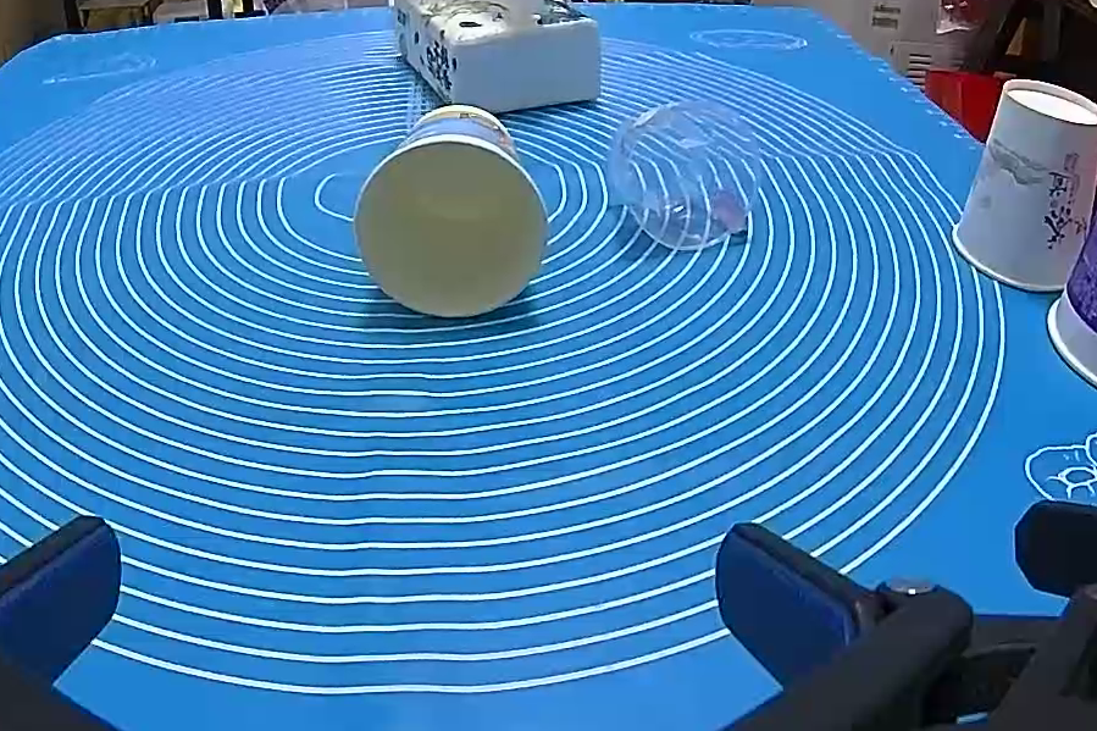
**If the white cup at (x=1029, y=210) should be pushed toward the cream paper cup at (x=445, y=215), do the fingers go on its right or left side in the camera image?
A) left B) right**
B

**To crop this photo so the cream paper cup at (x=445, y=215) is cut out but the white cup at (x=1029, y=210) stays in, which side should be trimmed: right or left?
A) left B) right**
A

